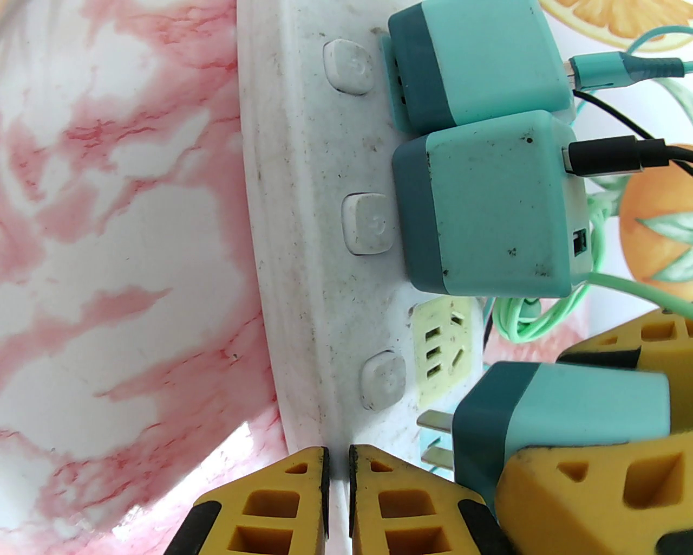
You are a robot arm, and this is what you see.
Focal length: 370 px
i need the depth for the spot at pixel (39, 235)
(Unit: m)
0.063 metres
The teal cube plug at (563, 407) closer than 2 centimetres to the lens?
no
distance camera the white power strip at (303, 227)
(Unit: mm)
79 millimetres
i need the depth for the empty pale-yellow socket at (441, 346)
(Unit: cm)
11.1 centimetres
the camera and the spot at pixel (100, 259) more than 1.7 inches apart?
yes
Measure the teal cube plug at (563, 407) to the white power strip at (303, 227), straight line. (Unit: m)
0.064 metres
